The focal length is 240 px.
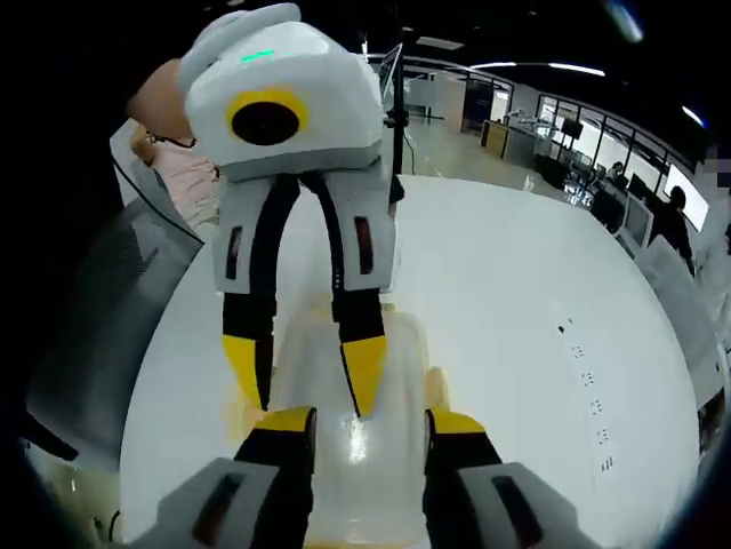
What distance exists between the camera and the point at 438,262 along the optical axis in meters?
0.34

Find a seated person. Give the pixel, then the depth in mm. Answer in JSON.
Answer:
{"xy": [182, 172], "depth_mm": 693}

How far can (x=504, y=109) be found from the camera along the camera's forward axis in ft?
13.28

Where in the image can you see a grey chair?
(97, 332)

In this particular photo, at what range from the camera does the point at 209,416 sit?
184 mm

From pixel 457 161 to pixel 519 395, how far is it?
3.93 metres

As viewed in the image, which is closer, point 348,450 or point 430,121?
point 348,450

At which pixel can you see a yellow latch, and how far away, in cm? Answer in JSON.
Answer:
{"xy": [436, 384], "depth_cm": 22.0}

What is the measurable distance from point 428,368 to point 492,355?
8.0 cm

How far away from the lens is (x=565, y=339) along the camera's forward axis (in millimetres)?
247

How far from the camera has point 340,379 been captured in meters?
0.23

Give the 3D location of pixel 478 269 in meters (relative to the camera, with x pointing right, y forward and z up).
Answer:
(0.166, 0.336, 0.037)

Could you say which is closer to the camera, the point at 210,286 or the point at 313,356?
the point at 313,356

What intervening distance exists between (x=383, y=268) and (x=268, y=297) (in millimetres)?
64

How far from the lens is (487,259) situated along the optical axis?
354 mm

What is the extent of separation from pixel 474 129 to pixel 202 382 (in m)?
6.95

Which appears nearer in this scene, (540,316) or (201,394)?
(201,394)

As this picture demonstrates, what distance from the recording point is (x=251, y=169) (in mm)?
93

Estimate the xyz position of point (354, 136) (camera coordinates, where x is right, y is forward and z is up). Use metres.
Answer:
(-0.005, 0.074, 0.057)

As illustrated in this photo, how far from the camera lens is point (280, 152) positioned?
7.9 centimetres
